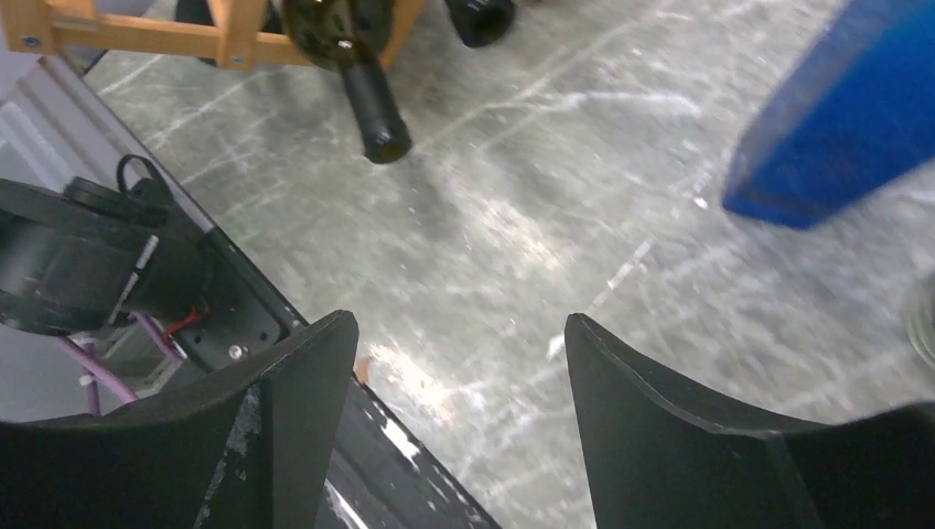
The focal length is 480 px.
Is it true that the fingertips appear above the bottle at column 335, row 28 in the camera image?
no

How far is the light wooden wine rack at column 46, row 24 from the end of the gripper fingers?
29 centimetres

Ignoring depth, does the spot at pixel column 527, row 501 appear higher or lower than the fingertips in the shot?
lower

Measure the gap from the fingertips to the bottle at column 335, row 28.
24 centimetres

